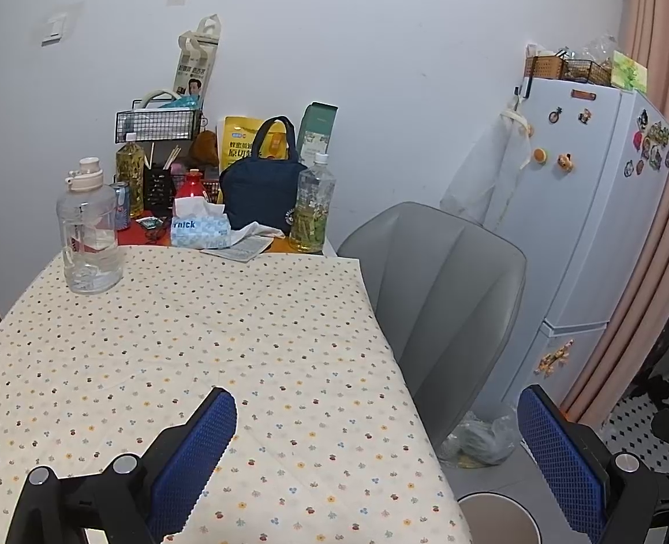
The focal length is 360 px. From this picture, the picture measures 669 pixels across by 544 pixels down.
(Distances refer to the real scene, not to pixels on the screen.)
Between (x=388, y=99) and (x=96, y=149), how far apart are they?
1027 millimetres

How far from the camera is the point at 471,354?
66.8 cm

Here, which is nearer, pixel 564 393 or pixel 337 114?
pixel 337 114

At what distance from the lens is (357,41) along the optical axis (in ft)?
3.307

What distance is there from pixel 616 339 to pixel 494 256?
37.89 inches

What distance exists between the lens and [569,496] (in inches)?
2.45

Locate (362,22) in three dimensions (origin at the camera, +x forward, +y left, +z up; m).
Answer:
(0.977, -0.068, 0.841)

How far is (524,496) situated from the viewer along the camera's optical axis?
994 millimetres

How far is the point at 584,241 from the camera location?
912 millimetres

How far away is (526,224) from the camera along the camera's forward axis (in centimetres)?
115.4

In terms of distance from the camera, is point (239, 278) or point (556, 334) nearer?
point (239, 278)

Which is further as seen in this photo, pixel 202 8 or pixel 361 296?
pixel 202 8

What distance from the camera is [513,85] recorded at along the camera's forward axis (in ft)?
3.795

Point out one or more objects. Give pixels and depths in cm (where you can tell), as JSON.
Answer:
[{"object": "clear water jug", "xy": [89, 227]}, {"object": "dotted cloth", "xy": [172, 360], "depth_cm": 43.9}]

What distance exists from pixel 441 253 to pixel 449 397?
1.101ft

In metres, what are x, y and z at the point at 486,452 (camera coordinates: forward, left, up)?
(1.053, -0.527, -0.639)

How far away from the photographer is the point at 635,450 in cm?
116.1

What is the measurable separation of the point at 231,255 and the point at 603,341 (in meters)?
1.463
